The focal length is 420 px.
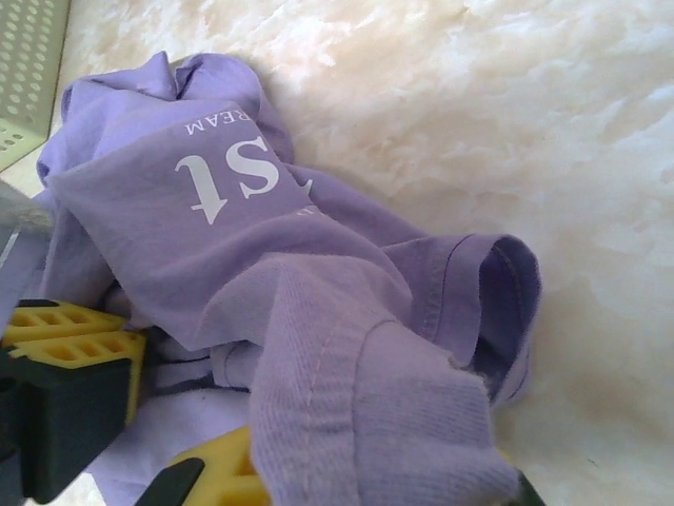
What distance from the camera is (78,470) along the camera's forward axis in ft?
0.50

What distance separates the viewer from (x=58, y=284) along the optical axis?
18.2cm

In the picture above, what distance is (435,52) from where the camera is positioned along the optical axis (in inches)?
9.25

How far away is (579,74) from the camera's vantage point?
19.2 cm

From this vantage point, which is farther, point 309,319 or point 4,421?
point 4,421

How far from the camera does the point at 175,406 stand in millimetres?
175

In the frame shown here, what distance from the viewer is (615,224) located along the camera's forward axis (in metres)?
0.17

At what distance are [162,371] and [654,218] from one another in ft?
0.71

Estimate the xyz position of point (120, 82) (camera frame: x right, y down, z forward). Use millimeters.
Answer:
(-188, -152, 356)

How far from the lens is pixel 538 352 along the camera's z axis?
16.7 cm

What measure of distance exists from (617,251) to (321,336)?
145 mm

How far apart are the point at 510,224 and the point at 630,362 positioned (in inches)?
2.81

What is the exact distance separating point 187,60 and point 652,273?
331 millimetres

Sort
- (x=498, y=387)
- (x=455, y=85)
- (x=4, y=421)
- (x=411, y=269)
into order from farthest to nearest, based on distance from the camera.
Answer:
(x=455, y=85) > (x=411, y=269) > (x=498, y=387) > (x=4, y=421)

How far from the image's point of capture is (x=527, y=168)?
191 millimetres

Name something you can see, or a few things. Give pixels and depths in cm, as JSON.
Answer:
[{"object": "t-shirt", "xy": [358, 411], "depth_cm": 6.7}]

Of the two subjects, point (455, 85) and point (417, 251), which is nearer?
point (417, 251)

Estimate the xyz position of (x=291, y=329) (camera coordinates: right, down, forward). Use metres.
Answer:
(-0.009, 0.014, 0.081)
